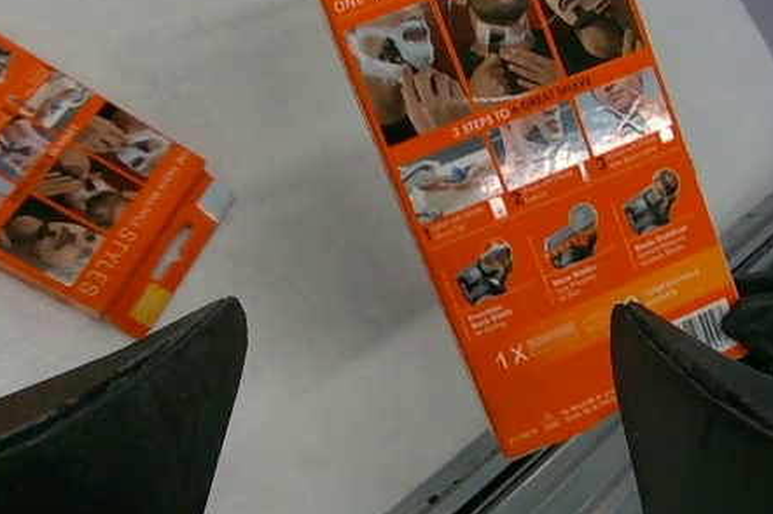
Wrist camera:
Depth-wise, along the approach, the orange pack at [488, 32] lies in front of the fingers by 11.3 cm.
Relative to the gripper, the orange pack at [488, 32] is on the right.
